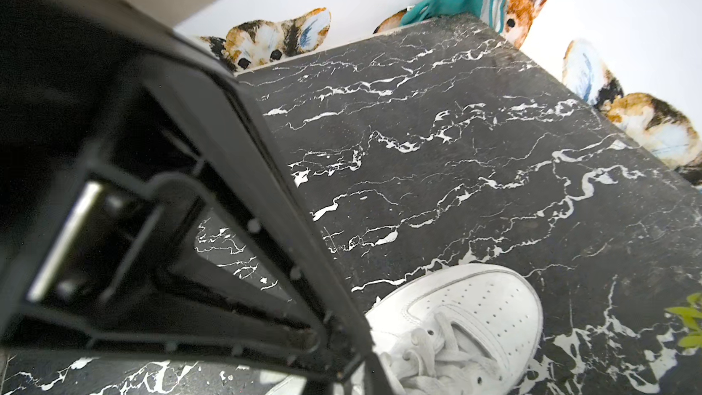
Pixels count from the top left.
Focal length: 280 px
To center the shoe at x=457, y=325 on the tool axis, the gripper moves 7.2 centimetres right and 6.5 centimetres down.
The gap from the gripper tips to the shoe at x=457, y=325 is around 12.3 centimetres.
